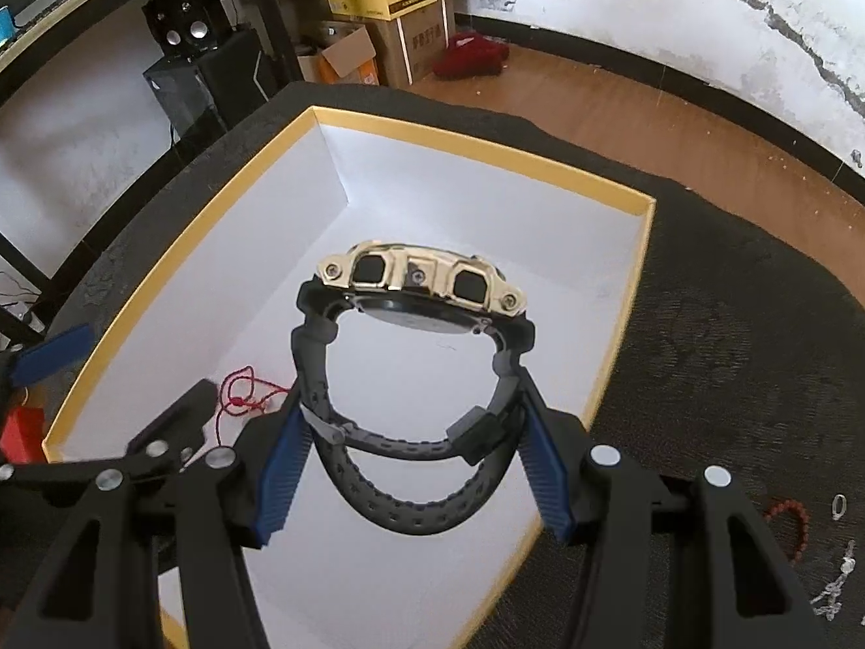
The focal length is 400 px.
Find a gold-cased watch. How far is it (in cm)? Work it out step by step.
Pixel: (374, 266)
Edge pixels: (420, 292), (428, 247)
Apparent size = √((428 - 420)² + (292 - 247)²) = 46 px
Actual size ≈ 1.1 cm
Depth = focal length × actual size / apparent size = 400 × 1.1 / 46 = 9.6 cm
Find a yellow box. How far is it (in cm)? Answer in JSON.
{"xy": [388, 0], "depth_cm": 95.7}
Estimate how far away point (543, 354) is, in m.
0.256
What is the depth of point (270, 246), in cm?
29.2
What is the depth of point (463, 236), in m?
0.305
